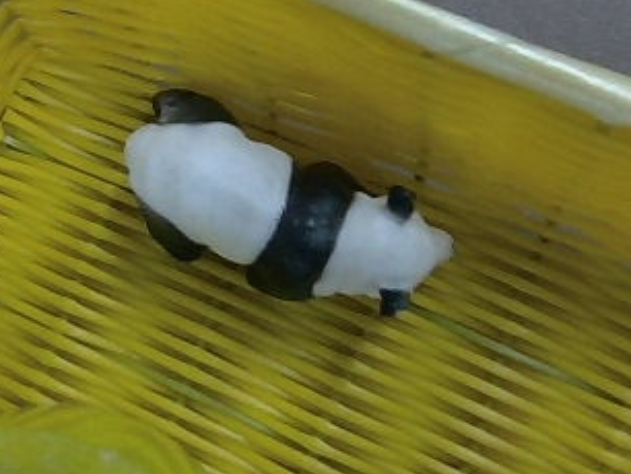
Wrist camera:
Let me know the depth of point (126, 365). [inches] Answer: 10.2
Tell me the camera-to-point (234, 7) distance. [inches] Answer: 8.6
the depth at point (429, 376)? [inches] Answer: 10.1
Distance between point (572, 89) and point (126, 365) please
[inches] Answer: 5.4
